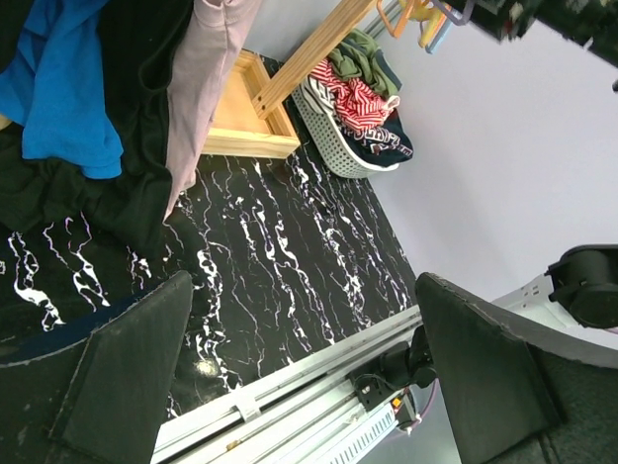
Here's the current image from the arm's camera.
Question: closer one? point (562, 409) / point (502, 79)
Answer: Going with point (562, 409).

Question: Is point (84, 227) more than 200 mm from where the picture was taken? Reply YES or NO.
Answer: YES

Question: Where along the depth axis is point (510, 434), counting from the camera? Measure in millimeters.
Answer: The camera is 82 mm from point (510, 434).

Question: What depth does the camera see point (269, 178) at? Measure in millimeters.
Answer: The depth is 757 mm.

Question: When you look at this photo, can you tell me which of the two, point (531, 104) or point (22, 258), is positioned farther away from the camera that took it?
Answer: Point (531, 104) is deeper.

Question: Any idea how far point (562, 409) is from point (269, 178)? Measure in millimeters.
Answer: Close to 715 mm.

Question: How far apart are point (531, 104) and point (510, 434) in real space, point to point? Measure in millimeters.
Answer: Around 883 mm, point to point.

